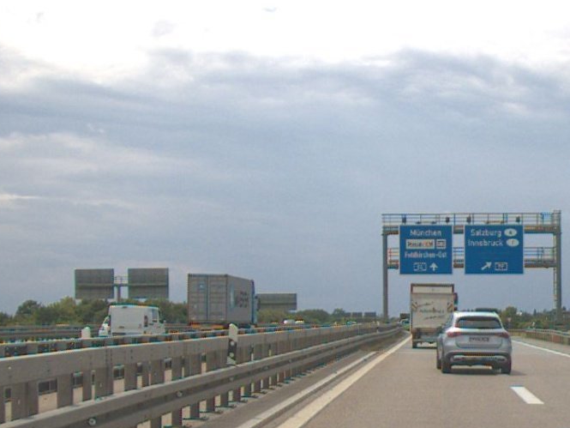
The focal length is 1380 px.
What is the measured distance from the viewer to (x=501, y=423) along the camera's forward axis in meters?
18.9

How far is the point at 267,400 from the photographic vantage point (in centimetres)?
2252

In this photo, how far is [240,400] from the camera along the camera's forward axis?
2231 cm

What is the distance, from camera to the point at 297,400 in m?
23.2

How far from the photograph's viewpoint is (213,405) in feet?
66.6

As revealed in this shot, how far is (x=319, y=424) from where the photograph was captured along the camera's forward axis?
18740 millimetres

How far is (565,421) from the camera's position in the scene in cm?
1918

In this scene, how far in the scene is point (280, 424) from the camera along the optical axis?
1869 centimetres
